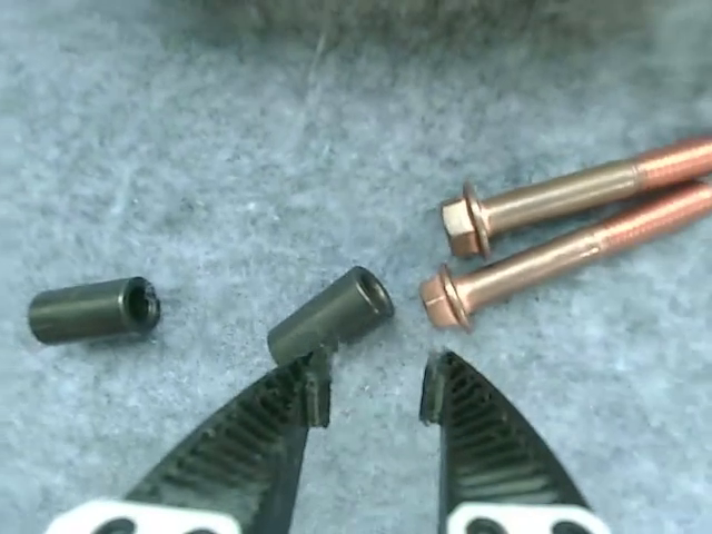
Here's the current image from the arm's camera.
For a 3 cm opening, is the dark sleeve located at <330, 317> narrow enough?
Yes
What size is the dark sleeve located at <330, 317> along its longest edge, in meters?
0.039 m
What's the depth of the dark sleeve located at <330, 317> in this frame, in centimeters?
13.7 cm
